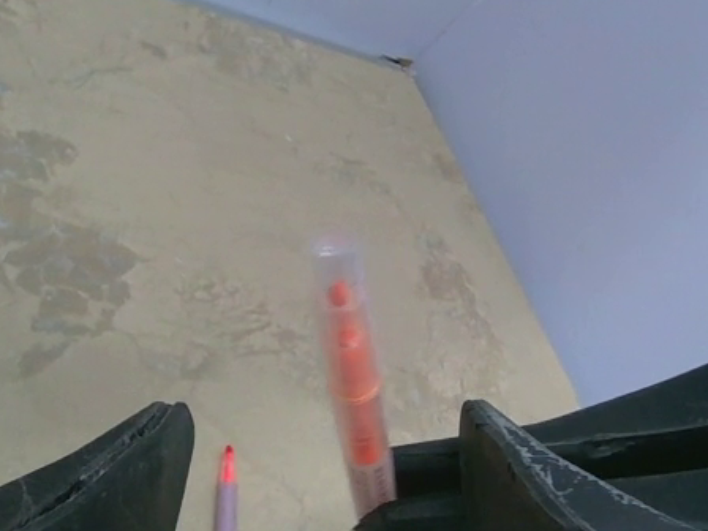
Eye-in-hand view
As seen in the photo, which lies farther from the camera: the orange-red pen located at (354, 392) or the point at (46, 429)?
The point at (46, 429).
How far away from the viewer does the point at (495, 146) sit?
854 millimetres.
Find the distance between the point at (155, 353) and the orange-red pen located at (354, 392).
315 millimetres.
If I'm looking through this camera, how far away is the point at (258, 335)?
478 millimetres.
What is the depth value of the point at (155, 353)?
414 millimetres.
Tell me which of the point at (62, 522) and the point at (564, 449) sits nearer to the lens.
The point at (62, 522).
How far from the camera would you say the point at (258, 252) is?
523 millimetres.
